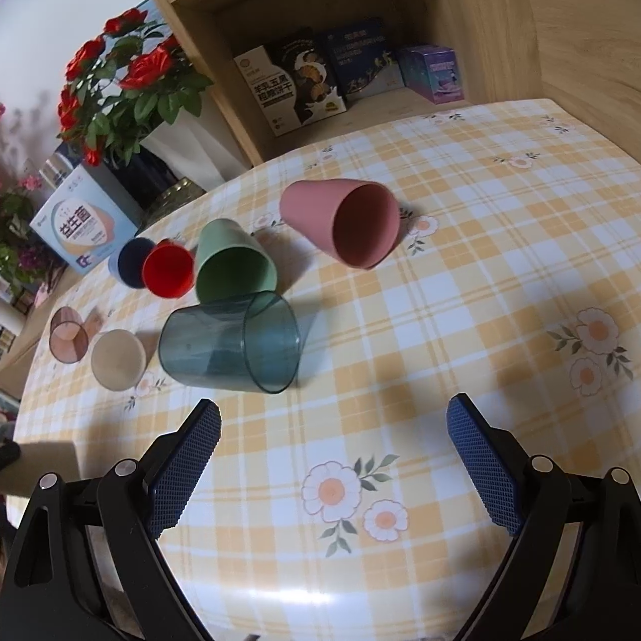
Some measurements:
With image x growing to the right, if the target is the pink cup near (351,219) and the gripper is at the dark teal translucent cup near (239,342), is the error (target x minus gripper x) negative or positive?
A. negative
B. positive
B
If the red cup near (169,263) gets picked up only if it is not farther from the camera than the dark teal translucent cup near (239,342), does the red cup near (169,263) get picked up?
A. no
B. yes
A
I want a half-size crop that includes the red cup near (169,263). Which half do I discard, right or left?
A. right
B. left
A
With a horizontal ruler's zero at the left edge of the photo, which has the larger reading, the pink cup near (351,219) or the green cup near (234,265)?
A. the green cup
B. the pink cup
B
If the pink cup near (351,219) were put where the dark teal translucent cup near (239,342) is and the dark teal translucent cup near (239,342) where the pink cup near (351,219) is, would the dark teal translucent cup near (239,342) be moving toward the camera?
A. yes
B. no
B
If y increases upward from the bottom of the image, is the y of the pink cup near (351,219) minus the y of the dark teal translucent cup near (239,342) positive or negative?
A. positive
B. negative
A
